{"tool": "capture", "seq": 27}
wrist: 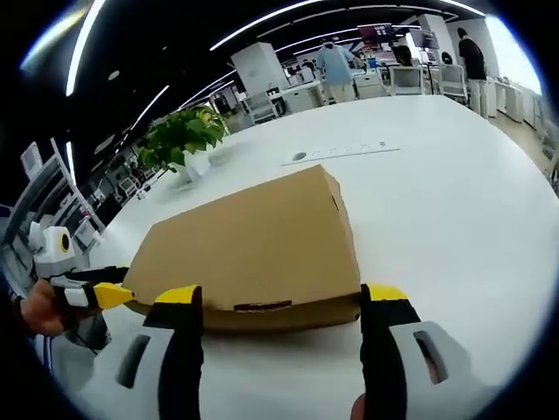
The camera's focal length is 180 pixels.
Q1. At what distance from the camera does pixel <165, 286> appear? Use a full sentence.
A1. In camera coordinates, pixel <165, 286> has a depth of 13.8 cm.

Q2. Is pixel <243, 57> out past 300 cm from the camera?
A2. Yes

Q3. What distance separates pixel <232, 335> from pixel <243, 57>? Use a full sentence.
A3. distance from pixel <232, 335> to pixel <243, 57> is roughly 599.9 cm

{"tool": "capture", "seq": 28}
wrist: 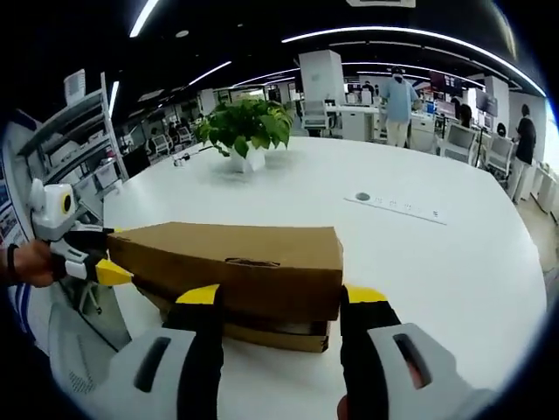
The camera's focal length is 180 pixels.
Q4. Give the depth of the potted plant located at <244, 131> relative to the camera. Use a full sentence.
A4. The potted plant located at <244, 131> lies at roughly 59.1 cm from the camera.

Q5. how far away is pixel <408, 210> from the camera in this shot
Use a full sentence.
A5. The z-distance from the camera to pixel <408, 210> is 38.2 cm.

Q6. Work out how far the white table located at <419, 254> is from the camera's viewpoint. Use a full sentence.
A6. In this image, the depth of the white table located at <419, 254> is roughly 27.3 cm.

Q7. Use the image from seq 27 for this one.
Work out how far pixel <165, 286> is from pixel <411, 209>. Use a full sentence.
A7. distance from pixel <165, 286> to pixel <411, 209> is roughly 31.1 cm

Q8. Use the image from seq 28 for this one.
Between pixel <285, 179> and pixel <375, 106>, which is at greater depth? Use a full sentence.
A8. Checking pixel <285, 179> against pixel <375, 106>, the farther from the camera turns out to be pixel <375, 106>.

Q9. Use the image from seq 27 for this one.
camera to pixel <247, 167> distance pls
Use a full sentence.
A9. Pixel <247, 167> sits 54.2 cm from the camera.

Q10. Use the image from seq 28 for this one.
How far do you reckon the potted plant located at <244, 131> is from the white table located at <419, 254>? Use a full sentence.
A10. From the potted plant located at <244, 131> to the white table located at <419, 254> it is 61.4 cm.

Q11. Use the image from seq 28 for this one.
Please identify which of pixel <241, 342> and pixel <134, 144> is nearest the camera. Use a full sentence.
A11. Between pixel <241, 342> and pixel <134, 144>, the lens is nearest to pixel <241, 342>.

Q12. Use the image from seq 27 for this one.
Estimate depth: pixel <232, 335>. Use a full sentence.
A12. In camera coordinates, pixel <232, 335> has a depth of 17.4 cm.

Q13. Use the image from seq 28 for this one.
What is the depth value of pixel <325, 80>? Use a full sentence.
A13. The distance from the camera to pixel <325, 80> is 426.5 cm.

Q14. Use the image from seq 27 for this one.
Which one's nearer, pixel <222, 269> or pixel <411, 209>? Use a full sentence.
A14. Measured from the camera, the closer of pixel <222, 269> and pixel <411, 209> is pixel <222, 269>.

